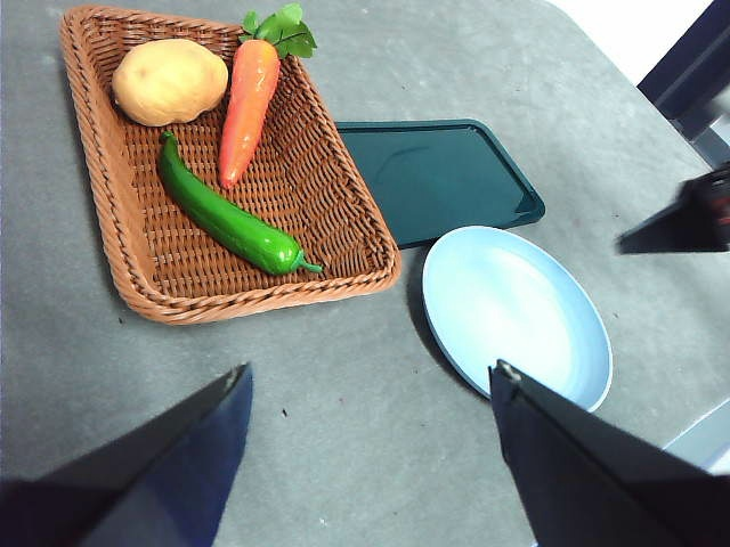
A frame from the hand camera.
Question: Is the tool tip closer to the wicker basket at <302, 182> or the pepper at <244, 234>? Reply in plain English.
Answer: The pepper is nearest.

Question: In the gripper frame, how far must I translate up or down so I'm aligned with the carrot at <282, 34>? Reply in plain English.
Answer: 10.9cm up relative to the gripper axis.

Question: Still short of the blue plate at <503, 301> after the jaws advance 50cm straight ahead? (yes/no)
Answer: no

Question: By how much should the gripper move forward to bring its tips level with the carrot at <282, 34>? Reply in plain English.
Answer: 38.5cm ahead.

Question: Say whether the arm needs to shift left or right to align with the carrot at <282, 34>. Reply in plain English.
Answer: Going by the photo, left.

